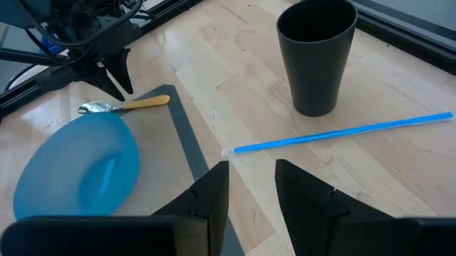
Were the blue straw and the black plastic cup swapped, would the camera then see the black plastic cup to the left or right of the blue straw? Right.
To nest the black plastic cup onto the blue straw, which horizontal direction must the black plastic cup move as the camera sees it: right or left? Right.
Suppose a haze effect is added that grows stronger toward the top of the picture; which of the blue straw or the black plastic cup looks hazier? The black plastic cup.
